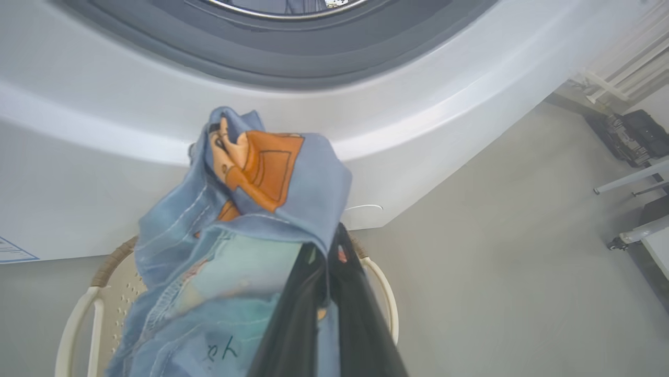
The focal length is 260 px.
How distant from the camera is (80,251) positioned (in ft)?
0.85

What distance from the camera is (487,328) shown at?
0.47 meters

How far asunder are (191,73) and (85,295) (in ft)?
0.70

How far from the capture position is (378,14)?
0.20 metres

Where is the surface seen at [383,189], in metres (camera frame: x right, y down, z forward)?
(0.065, 0.010, 0.337)

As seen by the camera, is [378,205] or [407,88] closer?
[407,88]

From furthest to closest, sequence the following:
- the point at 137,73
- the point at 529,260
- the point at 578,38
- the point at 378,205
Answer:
the point at 529,260 → the point at 378,205 → the point at 578,38 → the point at 137,73

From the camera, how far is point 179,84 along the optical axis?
0.16 m

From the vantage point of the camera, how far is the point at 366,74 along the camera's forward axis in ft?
0.63

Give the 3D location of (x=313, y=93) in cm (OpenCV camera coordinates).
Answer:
(-1.5, -6.7, 19.5)

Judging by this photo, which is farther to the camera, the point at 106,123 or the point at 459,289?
the point at 459,289

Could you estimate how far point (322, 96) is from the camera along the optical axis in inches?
7.86

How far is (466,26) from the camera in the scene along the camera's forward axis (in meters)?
0.18

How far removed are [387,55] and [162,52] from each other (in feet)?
0.47

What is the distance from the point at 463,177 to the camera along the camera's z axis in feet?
2.34

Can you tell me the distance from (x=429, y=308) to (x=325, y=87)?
0.43 metres

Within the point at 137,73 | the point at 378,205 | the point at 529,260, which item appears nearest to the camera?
the point at 137,73

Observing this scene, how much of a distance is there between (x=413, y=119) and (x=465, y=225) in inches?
18.33

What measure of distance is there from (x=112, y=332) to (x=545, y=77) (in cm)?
47.1

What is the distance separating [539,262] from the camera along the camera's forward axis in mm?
632

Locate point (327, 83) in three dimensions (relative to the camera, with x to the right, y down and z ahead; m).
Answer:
(-0.005, -0.073, 0.190)

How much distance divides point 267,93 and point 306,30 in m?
0.06

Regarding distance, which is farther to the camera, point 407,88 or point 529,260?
point 529,260
